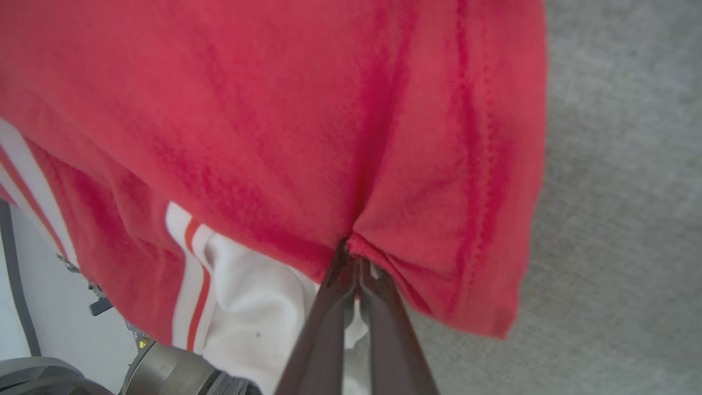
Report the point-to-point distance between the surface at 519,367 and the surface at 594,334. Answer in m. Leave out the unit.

0.025

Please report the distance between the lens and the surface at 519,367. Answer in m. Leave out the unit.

0.085

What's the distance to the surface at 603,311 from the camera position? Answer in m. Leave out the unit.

0.071

